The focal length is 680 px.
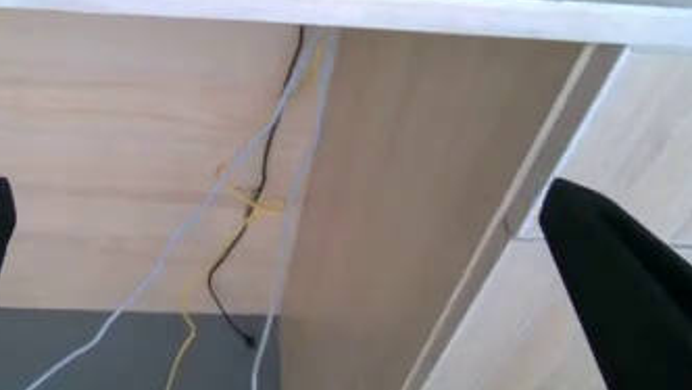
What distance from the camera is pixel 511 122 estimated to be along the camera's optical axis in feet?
1.348

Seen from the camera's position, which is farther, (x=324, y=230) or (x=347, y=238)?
(x=324, y=230)

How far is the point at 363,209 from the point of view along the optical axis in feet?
2.301

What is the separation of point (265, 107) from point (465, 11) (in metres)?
0.627

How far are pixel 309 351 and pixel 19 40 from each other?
55.7 cm

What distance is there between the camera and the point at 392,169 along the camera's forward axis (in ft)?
2.023

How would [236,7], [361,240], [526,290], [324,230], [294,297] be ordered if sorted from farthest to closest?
[294,297]
[324,230]
[361,240]
[526,290]
[236,7]

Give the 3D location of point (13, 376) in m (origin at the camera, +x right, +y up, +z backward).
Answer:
(-0.558, -0.306, -1.062)

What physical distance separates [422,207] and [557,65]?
7.59 inches

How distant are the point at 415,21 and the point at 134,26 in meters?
0.587

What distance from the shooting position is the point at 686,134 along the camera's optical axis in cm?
39.0

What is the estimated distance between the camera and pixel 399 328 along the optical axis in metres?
0.576

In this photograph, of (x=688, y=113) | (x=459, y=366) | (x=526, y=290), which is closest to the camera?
(x=688, y=113)

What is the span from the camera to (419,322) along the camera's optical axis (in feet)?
1.733

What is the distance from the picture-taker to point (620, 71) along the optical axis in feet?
1.140

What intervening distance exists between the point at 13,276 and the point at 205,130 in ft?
1.586

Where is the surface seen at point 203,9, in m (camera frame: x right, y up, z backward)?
(-0.062, 0.079, -0.290)

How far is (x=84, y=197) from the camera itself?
99.2 cm

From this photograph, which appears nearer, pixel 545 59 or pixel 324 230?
pixel 545 59

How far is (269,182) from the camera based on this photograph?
39.60 inches

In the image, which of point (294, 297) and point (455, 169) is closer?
point (455, 169)

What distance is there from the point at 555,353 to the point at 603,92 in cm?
21.7

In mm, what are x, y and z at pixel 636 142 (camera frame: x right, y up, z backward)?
(149, 26, -391)
